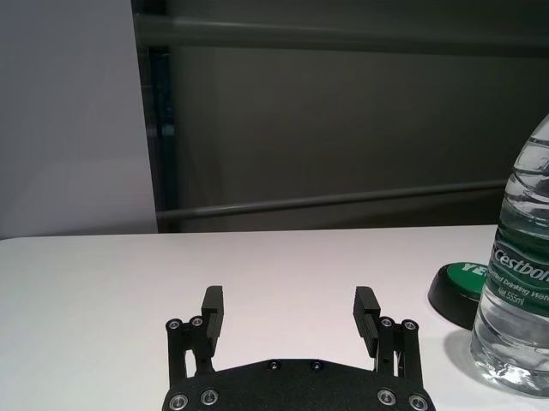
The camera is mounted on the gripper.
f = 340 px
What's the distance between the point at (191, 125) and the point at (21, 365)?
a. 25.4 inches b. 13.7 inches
a
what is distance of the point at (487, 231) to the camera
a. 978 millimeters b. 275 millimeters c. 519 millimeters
c
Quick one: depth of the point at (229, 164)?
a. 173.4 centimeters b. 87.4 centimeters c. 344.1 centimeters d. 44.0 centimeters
b
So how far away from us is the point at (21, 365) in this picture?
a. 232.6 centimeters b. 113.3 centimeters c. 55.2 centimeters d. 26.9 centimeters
d
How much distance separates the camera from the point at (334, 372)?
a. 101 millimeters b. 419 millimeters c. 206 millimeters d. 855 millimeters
a
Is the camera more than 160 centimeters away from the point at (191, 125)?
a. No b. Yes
a
